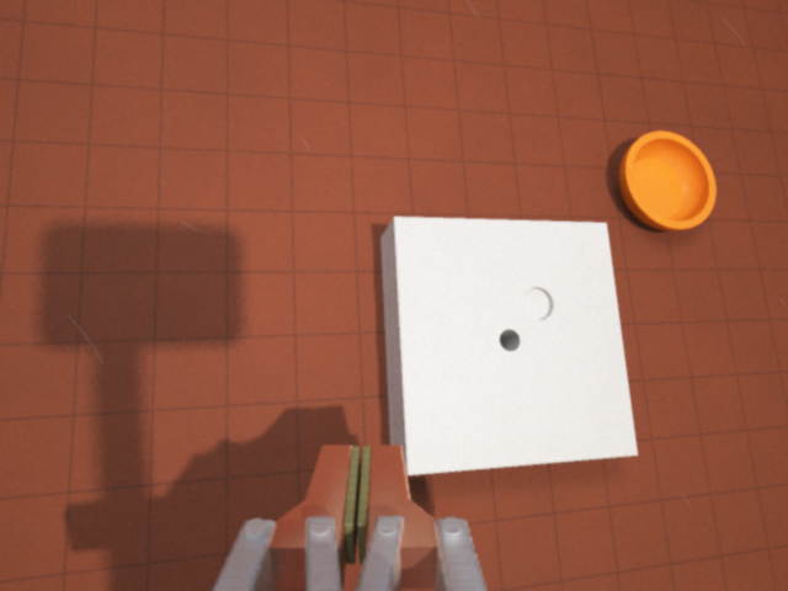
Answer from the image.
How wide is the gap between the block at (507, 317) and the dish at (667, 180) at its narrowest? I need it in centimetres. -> 3
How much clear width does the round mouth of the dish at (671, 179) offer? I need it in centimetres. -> 4
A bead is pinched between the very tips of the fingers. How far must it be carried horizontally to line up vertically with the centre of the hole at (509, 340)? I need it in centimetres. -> 7
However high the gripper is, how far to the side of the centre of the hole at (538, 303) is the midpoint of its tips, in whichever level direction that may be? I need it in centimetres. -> 9
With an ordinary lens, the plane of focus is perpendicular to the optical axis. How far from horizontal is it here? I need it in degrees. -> 17
